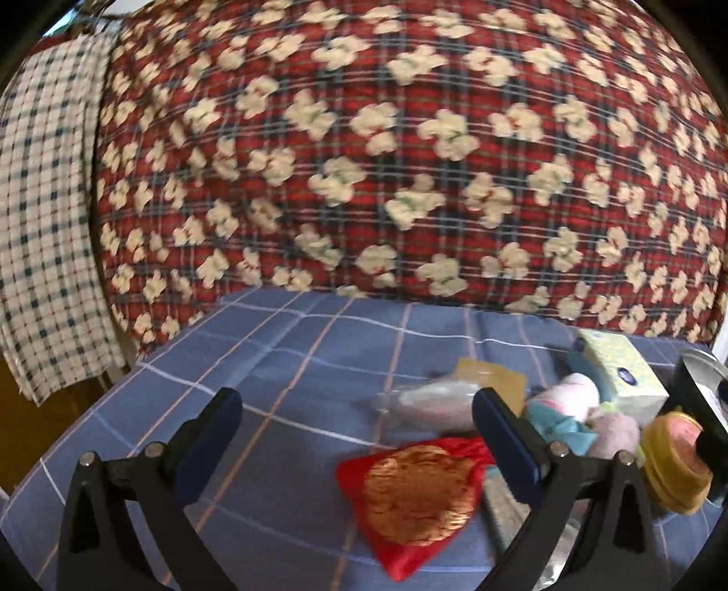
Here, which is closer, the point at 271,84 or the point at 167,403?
the point at 167,403

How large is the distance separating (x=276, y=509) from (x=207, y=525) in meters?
0.050

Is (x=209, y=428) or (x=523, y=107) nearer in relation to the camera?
(x=209, y=428)

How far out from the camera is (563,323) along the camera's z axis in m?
0.394

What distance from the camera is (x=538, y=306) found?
1.271 ft

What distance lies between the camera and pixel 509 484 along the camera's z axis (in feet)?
0.226

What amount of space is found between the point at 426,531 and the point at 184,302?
2.036ft

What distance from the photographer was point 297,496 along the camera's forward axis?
6.01 inches

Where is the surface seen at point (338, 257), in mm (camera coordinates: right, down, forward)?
(-27, -83, 423)

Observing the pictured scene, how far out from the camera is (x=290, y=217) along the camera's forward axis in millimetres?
403

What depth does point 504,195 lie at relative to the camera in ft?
1.033

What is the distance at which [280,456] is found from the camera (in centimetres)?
18.1

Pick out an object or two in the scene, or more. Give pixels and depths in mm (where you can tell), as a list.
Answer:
- yellow card [496, 378]: 203 mm
- pale fluffy toy [614, 437]
- tissue box [624, 378]
- blue checked cloth [282, 364]: 284 mm
- clear plastic bag [432, 400]
- red patterned quilt [364, 159]: 334 mm

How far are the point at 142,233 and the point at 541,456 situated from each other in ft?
2.376

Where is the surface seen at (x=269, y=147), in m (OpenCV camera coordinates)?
(-0.128, -0.243, 0.347)

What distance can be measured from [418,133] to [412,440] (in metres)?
0.351

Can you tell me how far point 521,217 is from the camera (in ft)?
1.063

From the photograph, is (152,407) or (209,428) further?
(152,407)
